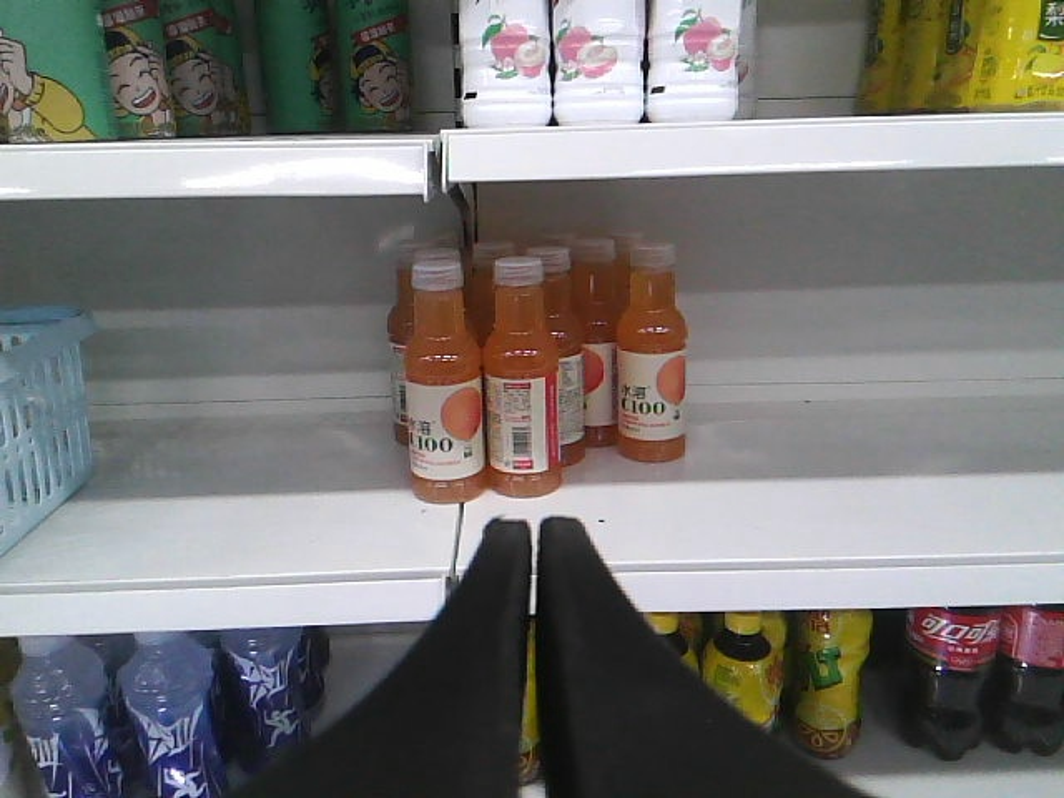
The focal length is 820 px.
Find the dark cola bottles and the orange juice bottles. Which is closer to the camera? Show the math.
Dark cola bottles: at (956, 664), depth ≈ 75.1 cm
Orange juice bottles: at (532, 376), depth ≈ 65.5 cm
Comparison: 65.5 < 75.1
Closer: orange juice bottles
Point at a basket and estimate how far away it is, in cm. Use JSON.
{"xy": [37, 416], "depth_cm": 63.9}
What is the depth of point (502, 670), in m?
0.078
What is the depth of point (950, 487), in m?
0.686
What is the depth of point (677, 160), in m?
0.485
